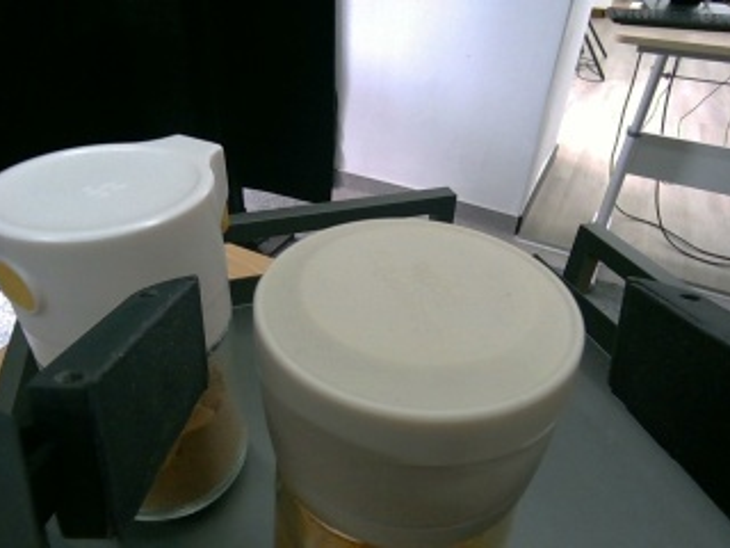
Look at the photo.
(1) How far into the scene is point x=19, y=254, counting from the camera, in millimetres? Return JSON.
Solution: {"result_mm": 96}
(2) How far is the cream-lidded jar at pixel x=418, y=377 away from point x=642, y=526, in millimetres? Return JSON.
Solution: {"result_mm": 162}
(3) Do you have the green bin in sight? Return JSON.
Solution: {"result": false}
(4) Point x=284, y=195 — depth, in millimetres? Return JSON.
Solution: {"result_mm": 1446}
